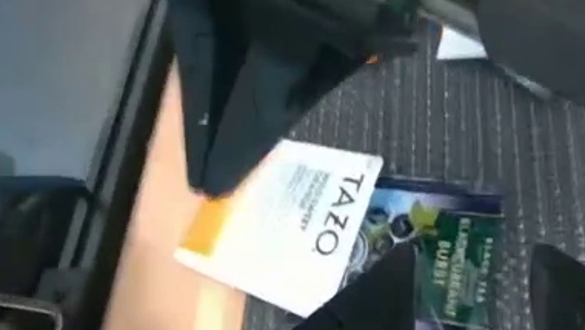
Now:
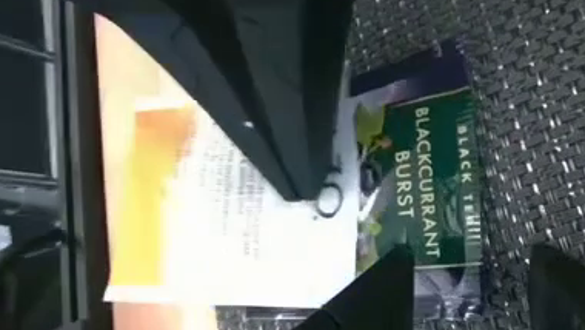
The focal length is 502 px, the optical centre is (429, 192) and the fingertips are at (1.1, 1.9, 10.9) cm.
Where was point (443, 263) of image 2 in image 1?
[454, 321]
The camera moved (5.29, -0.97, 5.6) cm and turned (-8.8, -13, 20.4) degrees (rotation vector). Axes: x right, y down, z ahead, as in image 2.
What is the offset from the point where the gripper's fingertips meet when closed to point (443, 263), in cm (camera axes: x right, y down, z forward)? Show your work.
Match in image 1: (454, 321)
Lens distortion: small
Corrected for the turn = (454, 321) rotated by (8.8, 13, -20.4) degrees = (599, 209)
Disparity in x = 599 - 443 = 156 px
Pixels from centre = 599 - 429 = 170 px
Depth = (focal length * move right - pixels from centre * move ahead) / disparity = (502 * 5.29 - 170 * 5.6) / 156 = (2655.58 - 952) / 156 = 1703.58 / 156 = 10.9 cm
Right of the camera = (x - centre x) * depth / focal length = (443 - 429) * 10.9 / 502 = 0.3 cm
Down from the camera = (y - centre y) * depth / focal length = (263 - 192) * 10.9 / 502 = 1.5 cm
Offset = (right, down, depth) - fingertips = (0.3, 1.5, 10.9) - (1.1, 1.9, 10.9) = (-0.8, -0.4, 0.0) cm
Between the fingers? yes
